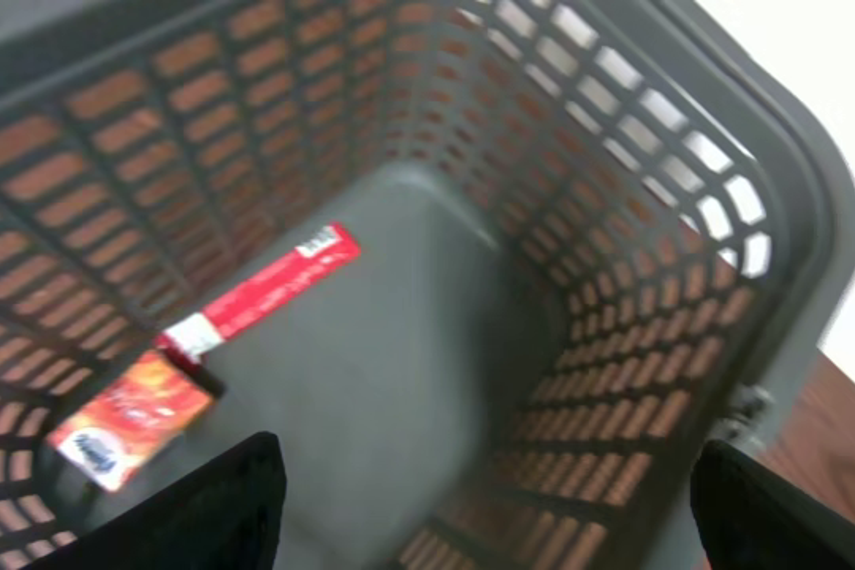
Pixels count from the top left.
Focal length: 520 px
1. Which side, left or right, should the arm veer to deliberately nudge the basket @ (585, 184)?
Right
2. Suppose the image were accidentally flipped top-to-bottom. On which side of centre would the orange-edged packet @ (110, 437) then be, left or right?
Left
